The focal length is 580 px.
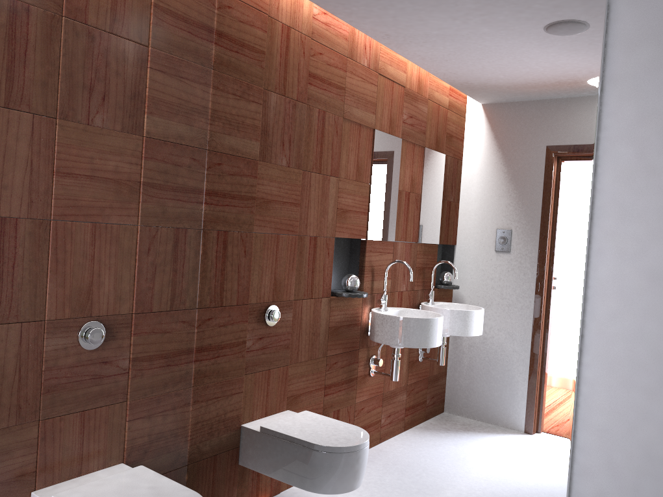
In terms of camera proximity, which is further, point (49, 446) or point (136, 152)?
point (136, 152)

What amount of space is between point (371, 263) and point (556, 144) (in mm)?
649

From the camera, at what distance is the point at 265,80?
6.94 feet

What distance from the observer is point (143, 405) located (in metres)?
2.12

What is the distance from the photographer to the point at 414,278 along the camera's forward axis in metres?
1.74

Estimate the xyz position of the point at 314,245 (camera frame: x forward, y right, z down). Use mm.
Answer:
(1967, -58, -10)

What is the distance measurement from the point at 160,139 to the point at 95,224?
1.32 ft

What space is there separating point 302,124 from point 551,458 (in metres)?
1.29

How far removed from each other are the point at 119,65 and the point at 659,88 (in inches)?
64.3

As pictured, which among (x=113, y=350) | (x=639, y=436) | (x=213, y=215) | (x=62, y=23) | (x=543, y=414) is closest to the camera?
(x=639, y=436)

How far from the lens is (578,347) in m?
1.47

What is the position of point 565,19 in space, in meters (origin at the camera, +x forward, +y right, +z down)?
(1.50, 0.61, -0.60)

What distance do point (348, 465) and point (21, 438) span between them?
1024 millimetres

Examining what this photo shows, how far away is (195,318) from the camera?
90.4 inches

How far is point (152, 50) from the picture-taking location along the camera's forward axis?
2.05 meters

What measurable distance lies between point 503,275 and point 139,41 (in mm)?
1461

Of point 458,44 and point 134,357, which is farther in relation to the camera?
point 134,357

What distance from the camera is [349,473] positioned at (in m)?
1.86

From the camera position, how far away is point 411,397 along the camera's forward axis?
174 cm

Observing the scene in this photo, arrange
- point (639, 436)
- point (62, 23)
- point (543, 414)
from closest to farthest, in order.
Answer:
point (639, 436)
point (543, 414)
point (62, 23)

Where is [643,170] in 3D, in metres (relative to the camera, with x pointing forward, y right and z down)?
(1.41, 0.76, -0.19)

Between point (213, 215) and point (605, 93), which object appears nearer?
point (605, 93)

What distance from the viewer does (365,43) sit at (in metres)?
1.86
